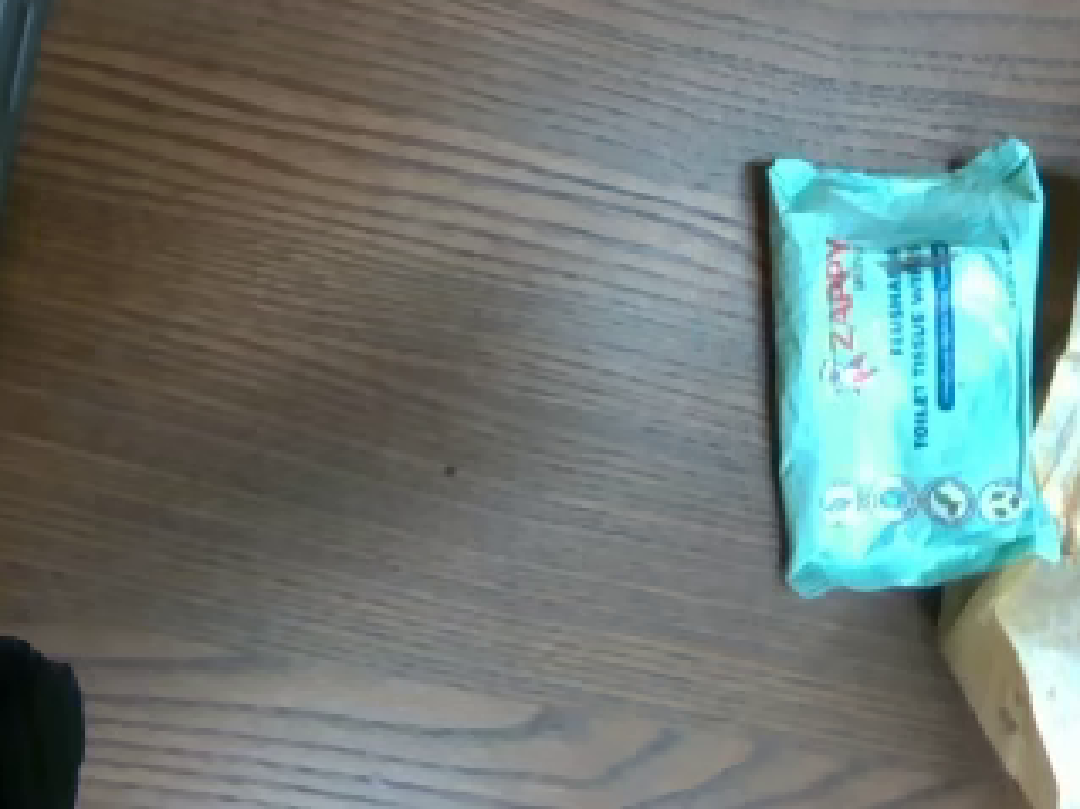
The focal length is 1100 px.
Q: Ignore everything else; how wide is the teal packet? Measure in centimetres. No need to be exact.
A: 7
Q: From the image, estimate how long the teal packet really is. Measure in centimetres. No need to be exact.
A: 12
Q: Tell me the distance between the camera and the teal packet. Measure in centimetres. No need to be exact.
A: 31
